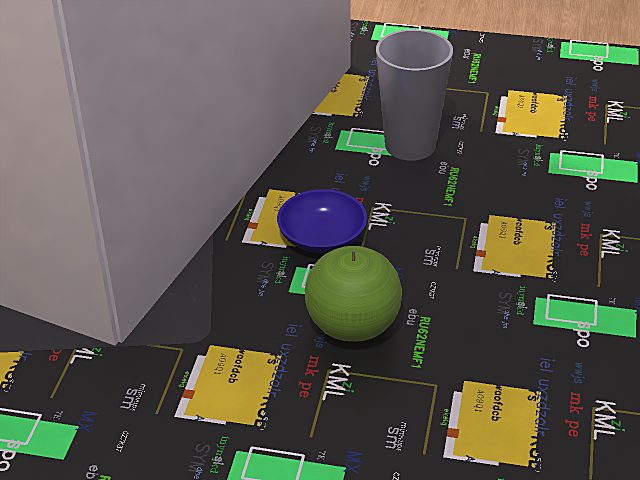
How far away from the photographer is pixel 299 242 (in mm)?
1072

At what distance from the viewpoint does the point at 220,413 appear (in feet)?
3.121

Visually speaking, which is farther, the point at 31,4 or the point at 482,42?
the point at 482,42

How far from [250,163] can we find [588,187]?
1.083ft

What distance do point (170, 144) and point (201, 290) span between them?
0.466ft

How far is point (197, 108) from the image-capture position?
1.020 m

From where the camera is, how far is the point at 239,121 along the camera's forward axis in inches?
43.48

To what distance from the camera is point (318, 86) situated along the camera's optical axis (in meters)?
1.259

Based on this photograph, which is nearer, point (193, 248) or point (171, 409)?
point (171, 409)

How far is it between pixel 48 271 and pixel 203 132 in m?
0.181

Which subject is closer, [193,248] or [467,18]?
[193,248]

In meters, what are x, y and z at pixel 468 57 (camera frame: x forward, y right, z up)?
(1.342, 0.167, 0.206)

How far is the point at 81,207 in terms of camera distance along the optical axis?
0.915 meters

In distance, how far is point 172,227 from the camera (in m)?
1.039

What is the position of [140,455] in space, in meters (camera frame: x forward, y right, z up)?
(0.921, -0.139, -0.166)

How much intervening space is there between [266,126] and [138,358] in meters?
0.286

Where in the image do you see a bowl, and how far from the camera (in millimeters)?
(321, 220), 1124 millimeters

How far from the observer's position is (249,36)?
1.075 metres
